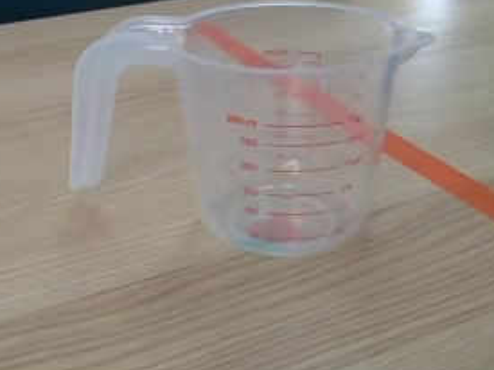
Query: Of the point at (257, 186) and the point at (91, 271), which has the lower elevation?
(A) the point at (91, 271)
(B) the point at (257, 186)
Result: A
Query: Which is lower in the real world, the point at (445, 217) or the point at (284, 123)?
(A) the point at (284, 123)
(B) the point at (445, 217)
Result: B
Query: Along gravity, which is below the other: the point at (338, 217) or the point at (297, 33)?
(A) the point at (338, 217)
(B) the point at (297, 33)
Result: A
